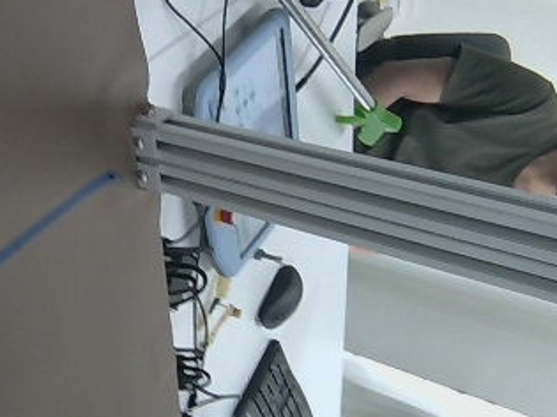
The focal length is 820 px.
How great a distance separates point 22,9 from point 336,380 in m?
1.357

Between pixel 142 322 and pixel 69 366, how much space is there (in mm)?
99

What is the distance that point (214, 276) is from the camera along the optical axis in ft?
3.549

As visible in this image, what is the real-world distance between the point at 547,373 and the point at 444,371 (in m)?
0.273

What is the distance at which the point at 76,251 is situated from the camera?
616 millimetres

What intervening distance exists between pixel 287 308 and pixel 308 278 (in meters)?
0.145

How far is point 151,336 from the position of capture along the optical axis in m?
0.758

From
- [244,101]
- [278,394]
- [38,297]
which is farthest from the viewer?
[278,394]

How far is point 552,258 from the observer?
0.523m

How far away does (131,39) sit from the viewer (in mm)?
610

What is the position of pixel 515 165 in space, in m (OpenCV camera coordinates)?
(0.492, -0.092, 1.809)

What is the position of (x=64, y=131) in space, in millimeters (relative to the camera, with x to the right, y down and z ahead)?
(-151, -54, 567)

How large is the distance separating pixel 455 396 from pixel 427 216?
1990mm

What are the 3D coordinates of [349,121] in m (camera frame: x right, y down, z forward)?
(0.109, -0.137, 1.312)

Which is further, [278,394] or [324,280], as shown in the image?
[324,280]

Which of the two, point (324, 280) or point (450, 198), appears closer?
point (450, 198)

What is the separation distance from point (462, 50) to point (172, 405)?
115.0cm

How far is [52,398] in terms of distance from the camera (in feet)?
2.093

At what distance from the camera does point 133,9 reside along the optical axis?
1.980ft

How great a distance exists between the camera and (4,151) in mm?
515

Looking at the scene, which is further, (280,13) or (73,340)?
(280,13)

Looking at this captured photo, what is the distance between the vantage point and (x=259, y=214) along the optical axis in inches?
24.34

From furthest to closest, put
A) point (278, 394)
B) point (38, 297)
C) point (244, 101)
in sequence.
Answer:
point (278, 394) > point (244, 101) > point (38, 297)
